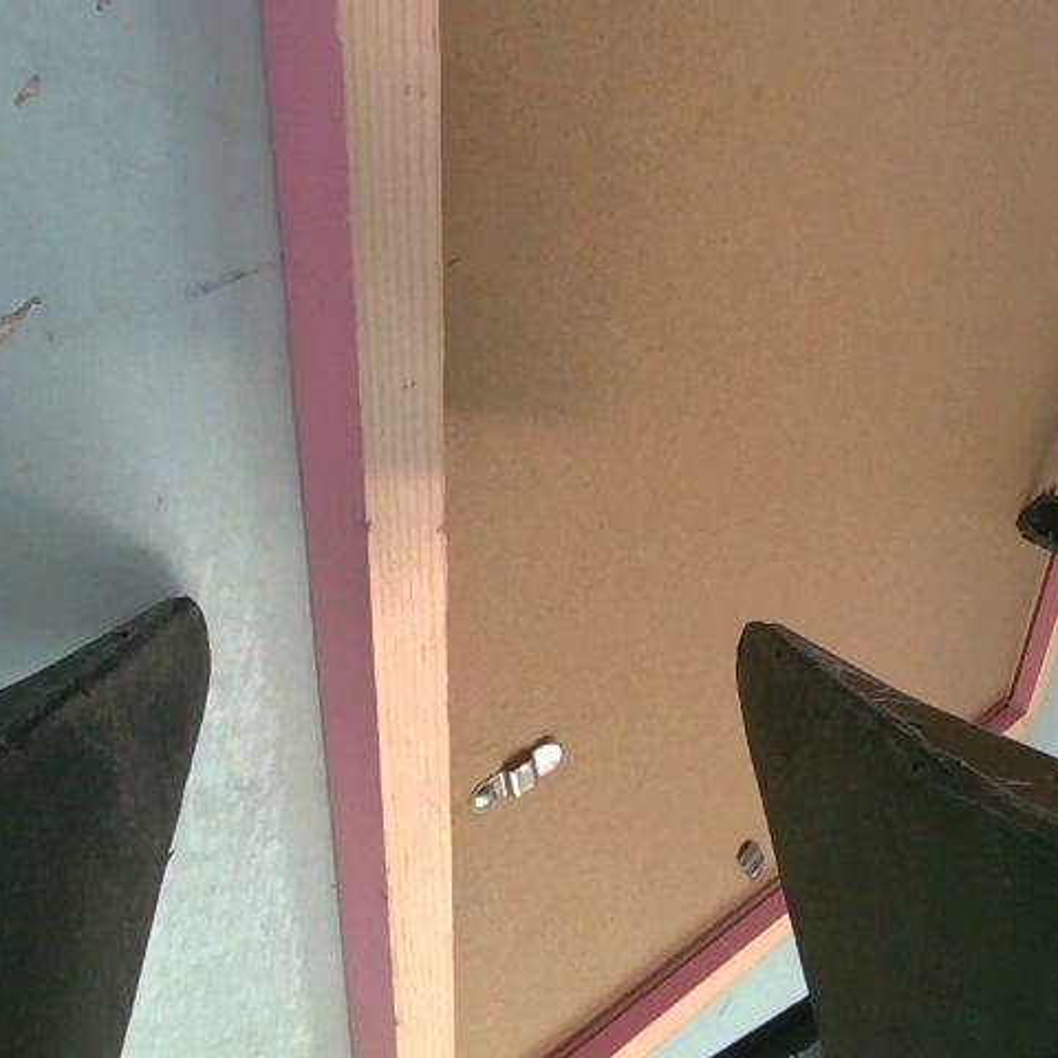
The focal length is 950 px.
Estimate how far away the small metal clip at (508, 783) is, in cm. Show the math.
Physical size ≈ 2.6 cm
Opposite edges: (472, 809), (561, 747)
Apparent size = sqrt((561 - 472)^2 + (809 - 747)^2) = 108 px
Distance = focal length * physical size / apparent size = 950 * 2.6 / 108 = 22.9 cm
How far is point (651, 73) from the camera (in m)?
0.17
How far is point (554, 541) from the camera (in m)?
0.20
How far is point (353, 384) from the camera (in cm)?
14.6
